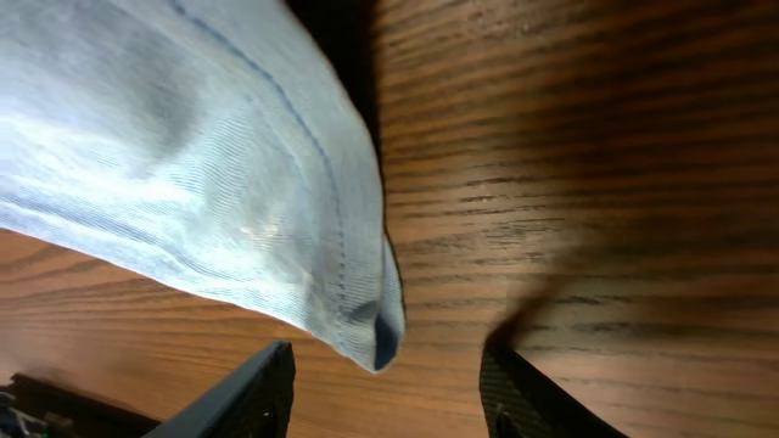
- left or right from the gripper to the cloth located at (188,156): left
- Own-frame vertical gripper shift toward the cloth located at (188,156): up
- the cloth located at (188,156) along-axis offset from the fingertips: 9 millimetres
